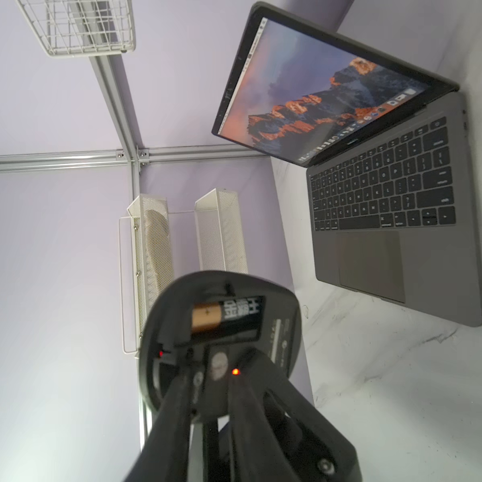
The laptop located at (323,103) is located 34.4 cm from the end effector's fingertips.
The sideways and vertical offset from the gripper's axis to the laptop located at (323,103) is 14.0 cm to the right and 7.5 cm up.
